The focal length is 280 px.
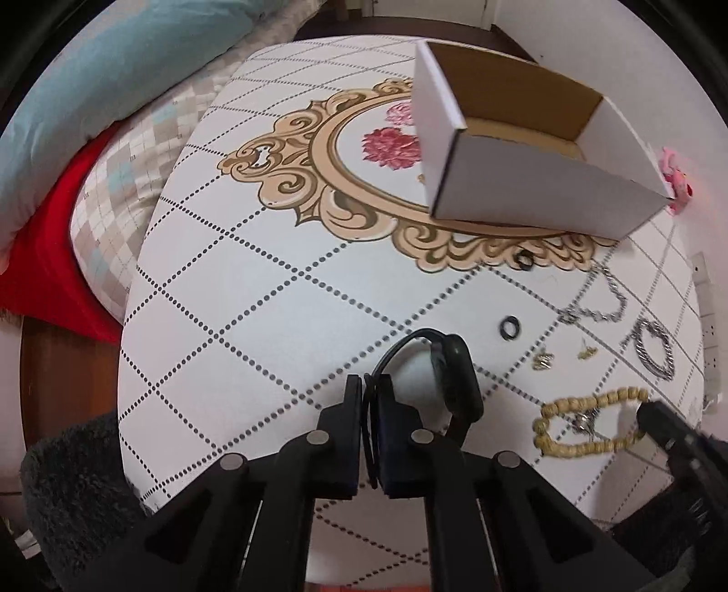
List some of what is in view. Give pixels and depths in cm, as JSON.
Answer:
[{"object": "open white cardboard box", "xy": [523, 150], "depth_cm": 9.9}, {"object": "black wristband watch", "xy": [454, 370], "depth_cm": 10.4}, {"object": "round table", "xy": [235, 282], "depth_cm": 15.4}]

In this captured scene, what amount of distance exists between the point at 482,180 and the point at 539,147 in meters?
0.037

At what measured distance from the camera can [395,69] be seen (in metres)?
0.213

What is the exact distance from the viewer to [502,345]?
141 millimetres

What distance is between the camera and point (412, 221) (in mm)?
161

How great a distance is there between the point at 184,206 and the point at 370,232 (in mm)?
147

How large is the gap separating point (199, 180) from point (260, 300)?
125 mm

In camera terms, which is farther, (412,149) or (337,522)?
(412,149)

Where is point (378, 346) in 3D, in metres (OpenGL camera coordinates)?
(0.006, -0.019, -0.143)

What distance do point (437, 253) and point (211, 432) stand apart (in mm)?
168

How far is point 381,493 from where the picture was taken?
0.123m

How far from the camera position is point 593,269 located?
0.152 meters

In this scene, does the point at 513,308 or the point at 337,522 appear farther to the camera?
the point at 513,308

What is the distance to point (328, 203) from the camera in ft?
0.544

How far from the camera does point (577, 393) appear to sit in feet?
0.431

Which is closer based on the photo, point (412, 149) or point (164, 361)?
point (164, 361)

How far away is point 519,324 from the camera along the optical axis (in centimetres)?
14.2

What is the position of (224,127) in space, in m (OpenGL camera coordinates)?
(-0.132, 0.169, -0.195)
